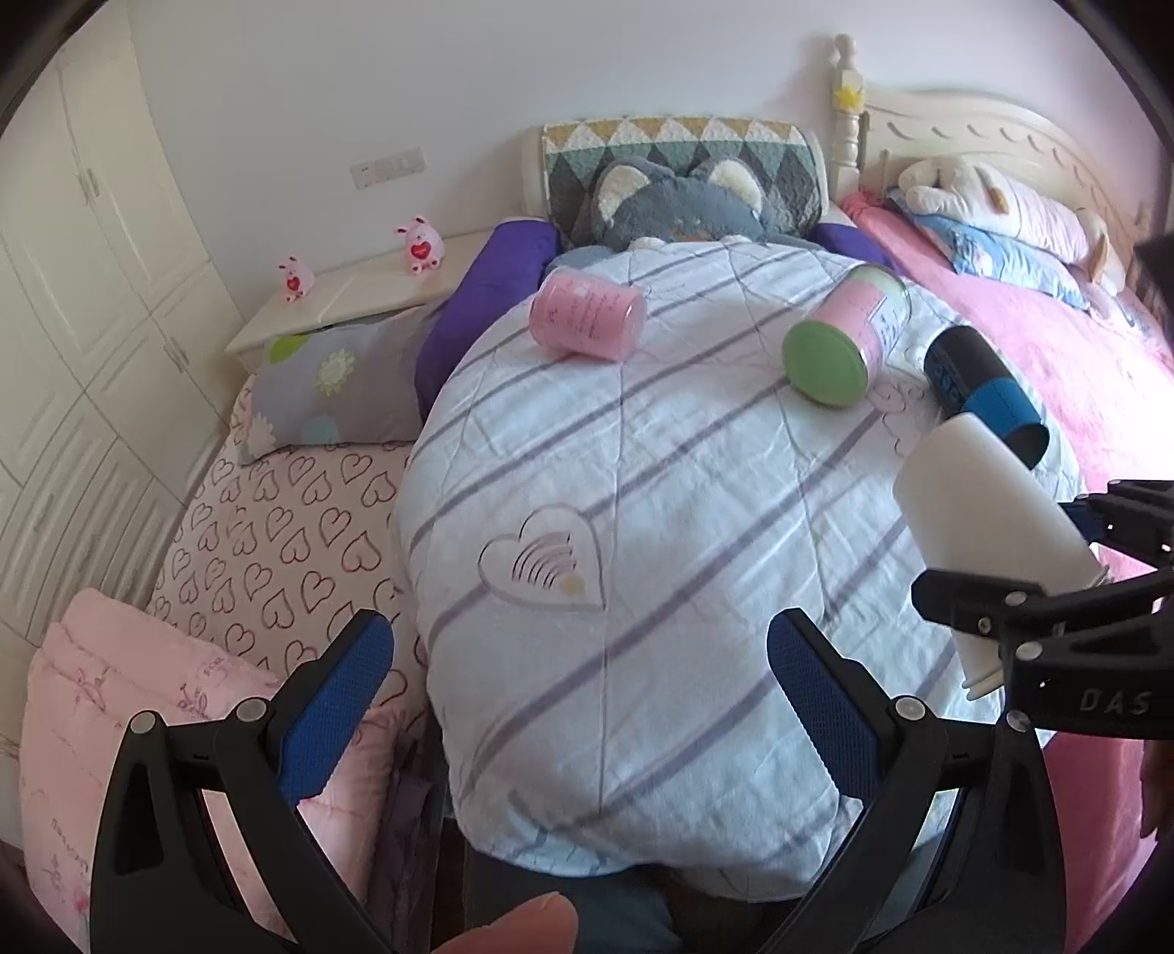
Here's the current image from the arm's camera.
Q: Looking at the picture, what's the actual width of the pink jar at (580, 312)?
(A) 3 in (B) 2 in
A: (A) 3 in
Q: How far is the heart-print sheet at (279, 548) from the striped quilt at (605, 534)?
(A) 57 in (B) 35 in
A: (B) 35 in
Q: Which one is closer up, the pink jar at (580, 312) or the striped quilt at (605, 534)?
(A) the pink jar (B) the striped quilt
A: (B) the striped quilt
